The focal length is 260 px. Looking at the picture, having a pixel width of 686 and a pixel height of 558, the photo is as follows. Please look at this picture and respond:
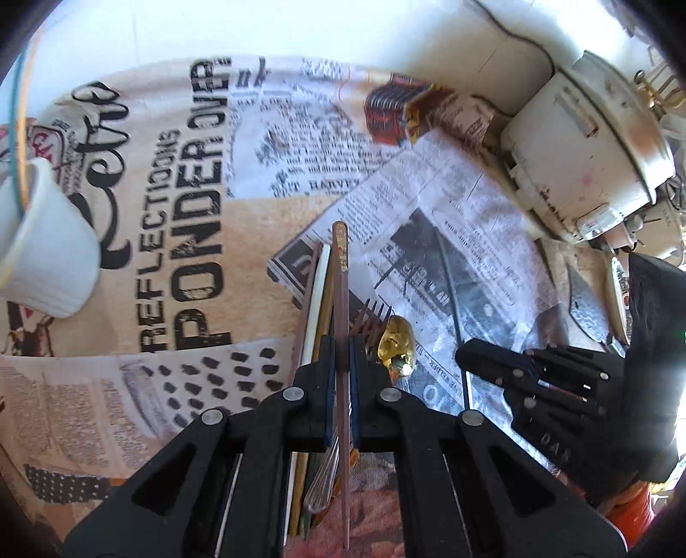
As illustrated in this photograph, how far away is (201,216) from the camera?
0.592 feet

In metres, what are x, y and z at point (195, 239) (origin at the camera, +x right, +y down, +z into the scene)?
(-0.111, -0.028, 0.174)

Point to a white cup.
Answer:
(46,257)

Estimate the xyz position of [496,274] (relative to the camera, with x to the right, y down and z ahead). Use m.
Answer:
(0.167, -0.002, 0.254)

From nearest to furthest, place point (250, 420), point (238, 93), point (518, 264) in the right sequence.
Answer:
point (250, 420) < point (238, 93) < point (518, 264)

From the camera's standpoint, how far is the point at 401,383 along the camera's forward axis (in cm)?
18.3

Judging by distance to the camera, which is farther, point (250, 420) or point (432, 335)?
point (432, 335)

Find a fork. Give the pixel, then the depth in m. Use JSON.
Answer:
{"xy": [370, 317], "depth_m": 0.194}

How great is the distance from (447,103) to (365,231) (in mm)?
260

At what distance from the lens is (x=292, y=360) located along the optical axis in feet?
0.55

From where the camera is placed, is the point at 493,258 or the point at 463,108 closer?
the point at 493,258

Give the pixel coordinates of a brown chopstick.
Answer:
[341,300]

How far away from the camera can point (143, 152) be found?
0.18m

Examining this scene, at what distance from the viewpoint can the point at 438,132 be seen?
0.32 metres

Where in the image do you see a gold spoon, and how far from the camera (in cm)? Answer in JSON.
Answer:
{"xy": [396, 343], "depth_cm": 19.1}

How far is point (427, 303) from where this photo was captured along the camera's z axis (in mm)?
212

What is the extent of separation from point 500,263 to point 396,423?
26.0 centimetres

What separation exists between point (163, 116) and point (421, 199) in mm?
298

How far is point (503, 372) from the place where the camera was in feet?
0.43

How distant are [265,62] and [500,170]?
1.182 ft

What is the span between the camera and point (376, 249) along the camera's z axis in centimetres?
21.5

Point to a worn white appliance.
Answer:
(591, 142)

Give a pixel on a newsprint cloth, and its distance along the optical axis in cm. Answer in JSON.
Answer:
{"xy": [185, 240], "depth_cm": 17.1}
